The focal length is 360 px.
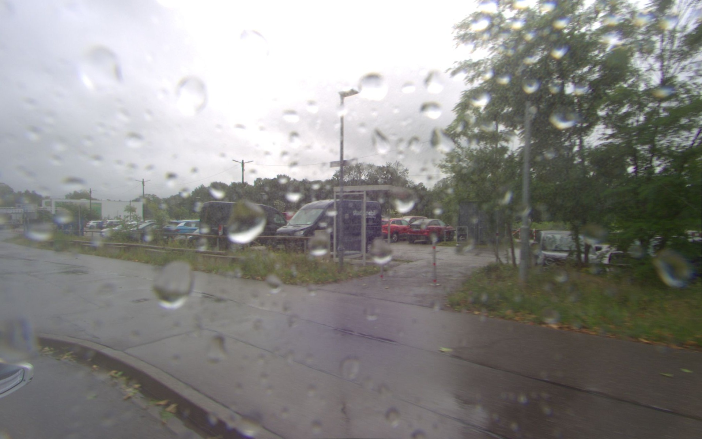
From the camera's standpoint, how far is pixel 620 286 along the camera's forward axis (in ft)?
20.5

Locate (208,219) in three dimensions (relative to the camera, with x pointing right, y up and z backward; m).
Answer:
(-6.93, 0.33, -17.40)

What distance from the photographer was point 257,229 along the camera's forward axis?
18.4m

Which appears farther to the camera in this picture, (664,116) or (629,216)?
(629,216)

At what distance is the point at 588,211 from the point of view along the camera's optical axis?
7.84 metres

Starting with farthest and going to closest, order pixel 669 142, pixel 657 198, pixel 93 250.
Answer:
1. pixel 93 250
2. pixel 669 142
3. pixel 657 198

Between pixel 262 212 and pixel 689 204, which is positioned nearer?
pixel 689 204

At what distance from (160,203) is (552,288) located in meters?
19.5

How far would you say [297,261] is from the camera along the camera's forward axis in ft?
29.5

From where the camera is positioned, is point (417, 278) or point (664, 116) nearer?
point (664, 116)

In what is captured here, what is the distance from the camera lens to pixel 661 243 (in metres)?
6.98

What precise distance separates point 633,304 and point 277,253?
7.20 meters

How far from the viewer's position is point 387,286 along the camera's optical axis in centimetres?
726

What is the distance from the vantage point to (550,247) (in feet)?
34.5

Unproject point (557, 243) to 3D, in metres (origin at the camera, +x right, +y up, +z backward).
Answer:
(6.87, -0.56, -12.00)

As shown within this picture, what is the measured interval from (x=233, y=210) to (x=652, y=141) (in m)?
15.7

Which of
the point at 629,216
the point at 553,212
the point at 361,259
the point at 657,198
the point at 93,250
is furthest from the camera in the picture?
the point at 93,250

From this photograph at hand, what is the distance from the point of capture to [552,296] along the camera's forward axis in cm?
581

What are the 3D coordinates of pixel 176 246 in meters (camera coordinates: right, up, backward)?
(-6.90, -0.78, -14.11)

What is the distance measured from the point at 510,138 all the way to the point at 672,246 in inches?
173

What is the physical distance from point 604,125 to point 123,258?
15.2m

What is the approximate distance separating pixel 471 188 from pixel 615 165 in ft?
14.7

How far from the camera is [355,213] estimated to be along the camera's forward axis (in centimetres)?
1575
